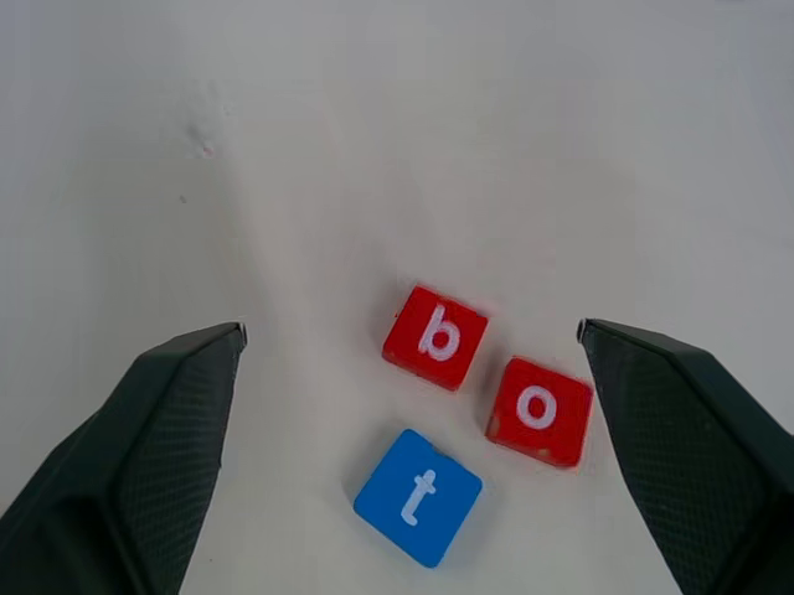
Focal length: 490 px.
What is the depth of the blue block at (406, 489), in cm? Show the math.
Physical size: about 3.3 cm
Endpoints: (376, 467), (458, 527)
Size in the image = sqrt((458 - 376)^2 + (527 - 467)^2) = 102 px
Distance = focal length * physical size / size in the image = 490 * 3.3 / 102 = 15.9 cm
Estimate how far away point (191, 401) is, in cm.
7.6
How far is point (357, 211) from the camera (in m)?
0.227
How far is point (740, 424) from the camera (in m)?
0.062
